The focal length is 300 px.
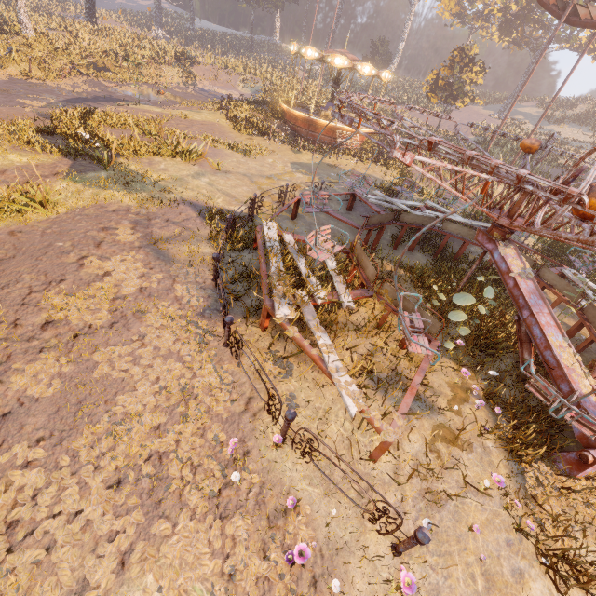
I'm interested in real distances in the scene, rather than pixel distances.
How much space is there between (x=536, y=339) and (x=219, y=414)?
6644 millimetres

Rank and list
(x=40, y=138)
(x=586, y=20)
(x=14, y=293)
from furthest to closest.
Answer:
(x=586, y=20), (x=40, y=138), (x=14, y=293)

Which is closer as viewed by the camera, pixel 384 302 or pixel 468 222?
pixel 384 302

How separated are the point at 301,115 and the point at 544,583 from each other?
2488cm

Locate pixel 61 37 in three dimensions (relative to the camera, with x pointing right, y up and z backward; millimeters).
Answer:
(-23357, 25753, -29484)

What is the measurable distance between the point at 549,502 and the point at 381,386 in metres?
2.98

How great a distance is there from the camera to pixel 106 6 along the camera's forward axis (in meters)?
63.2

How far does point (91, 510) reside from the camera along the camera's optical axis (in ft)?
11.1

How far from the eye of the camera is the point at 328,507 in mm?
3986

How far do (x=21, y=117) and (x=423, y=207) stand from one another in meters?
17.2

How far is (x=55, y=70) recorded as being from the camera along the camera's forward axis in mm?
21172

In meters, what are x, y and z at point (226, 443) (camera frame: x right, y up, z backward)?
(-1.02, -2.10, -4.29)

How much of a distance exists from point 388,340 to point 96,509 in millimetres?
5731

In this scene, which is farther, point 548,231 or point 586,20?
point 586,20

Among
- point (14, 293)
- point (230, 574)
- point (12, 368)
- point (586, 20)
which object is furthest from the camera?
point (586, 20)

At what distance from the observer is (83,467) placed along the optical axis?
12.2 ft

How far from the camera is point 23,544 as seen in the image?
3184mm

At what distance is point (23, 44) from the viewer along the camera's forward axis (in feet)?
68.0

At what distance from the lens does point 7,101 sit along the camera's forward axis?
14.9 meters

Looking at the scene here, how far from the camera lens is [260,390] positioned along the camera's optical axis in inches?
199

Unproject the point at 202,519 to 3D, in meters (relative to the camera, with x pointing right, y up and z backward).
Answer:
(-1.14, -2.64, -3.56)

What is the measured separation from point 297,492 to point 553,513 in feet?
13.1

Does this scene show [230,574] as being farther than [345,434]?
No
